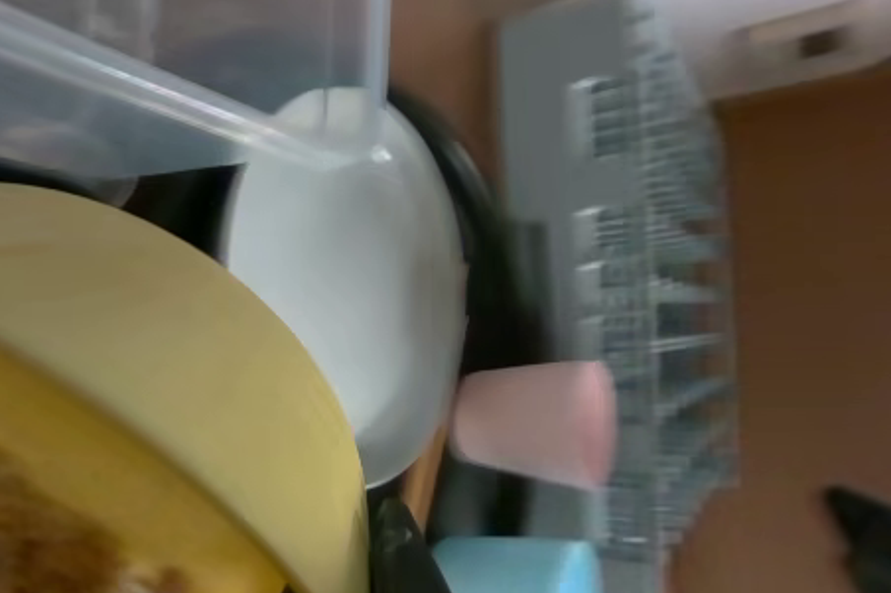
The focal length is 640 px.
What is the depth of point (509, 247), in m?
0.454
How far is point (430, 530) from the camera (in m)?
0.381
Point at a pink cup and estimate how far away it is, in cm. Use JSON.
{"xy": [535, 412], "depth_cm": 36.4}
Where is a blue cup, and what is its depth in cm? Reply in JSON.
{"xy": [525, 586], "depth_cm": 33.2}
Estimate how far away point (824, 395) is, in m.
0.905
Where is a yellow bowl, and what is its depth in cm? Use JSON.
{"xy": [115, 363], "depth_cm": 6.3}
